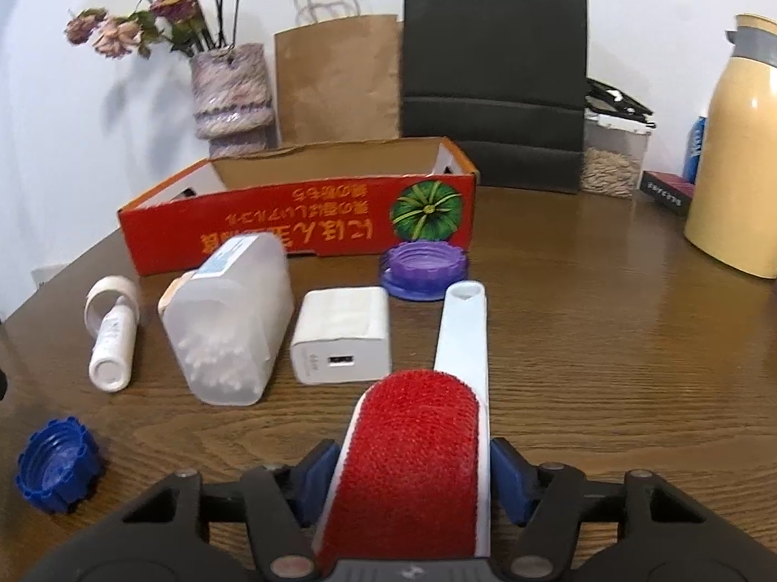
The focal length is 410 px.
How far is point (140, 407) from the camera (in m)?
0.20
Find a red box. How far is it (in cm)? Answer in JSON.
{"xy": [356, 197], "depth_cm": 30.5}
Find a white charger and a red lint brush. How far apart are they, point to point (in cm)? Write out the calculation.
White charger: at (341, 342), depth ≈ 19.9 cm
Red lint brush: at (408, 493), depth ≈ 11.1 cm
Gap across the image ≈ 5.6 cm
Depth gap = 19.9 − 11.1 = 8.8 cm
Straight-line distance = √(gap across the image² + depth gap²) = √(5.6² + 8.8²) = 10.4 cm
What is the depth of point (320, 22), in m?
0.49
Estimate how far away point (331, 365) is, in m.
0.21
